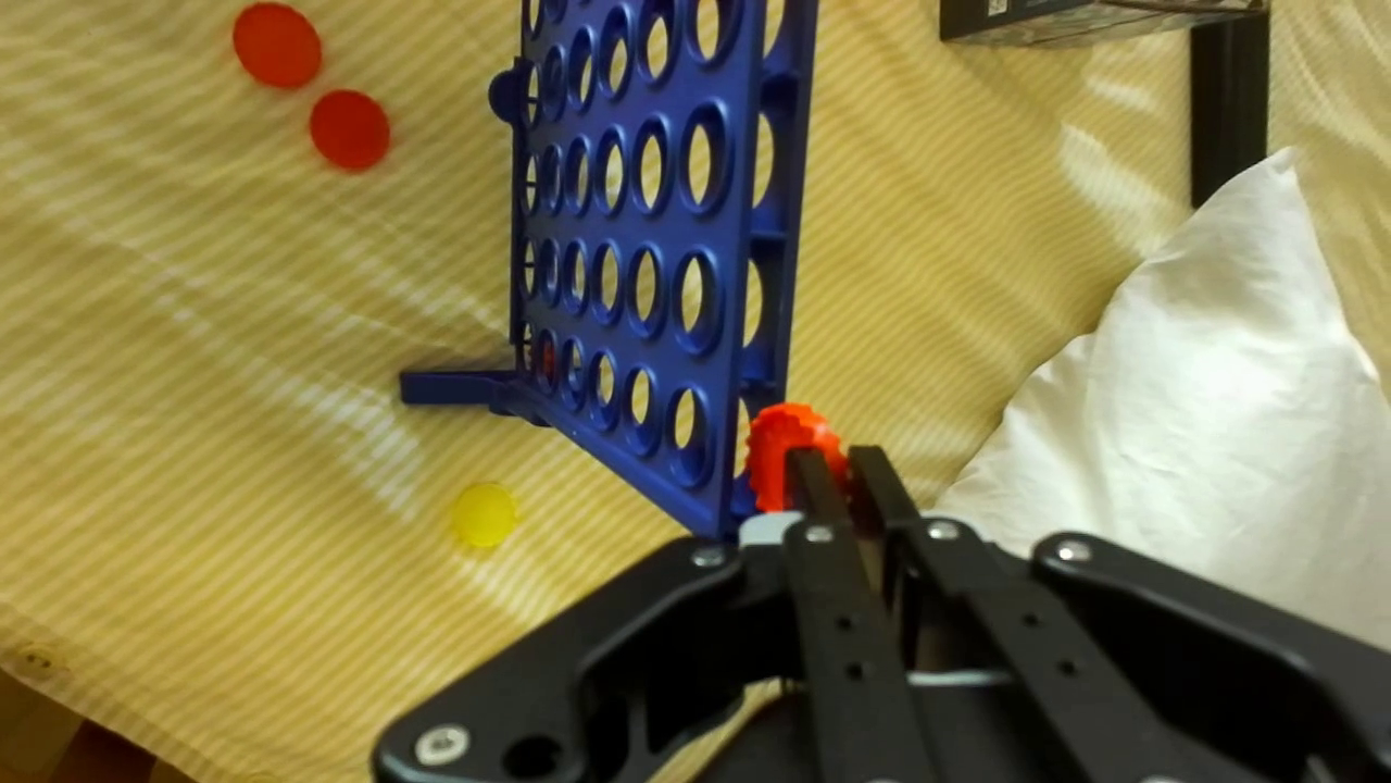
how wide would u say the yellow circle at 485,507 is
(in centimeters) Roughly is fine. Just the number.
3
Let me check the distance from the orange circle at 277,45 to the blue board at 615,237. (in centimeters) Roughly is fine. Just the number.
20
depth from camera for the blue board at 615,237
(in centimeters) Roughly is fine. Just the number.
24
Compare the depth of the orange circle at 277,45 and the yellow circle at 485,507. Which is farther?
yellow circle
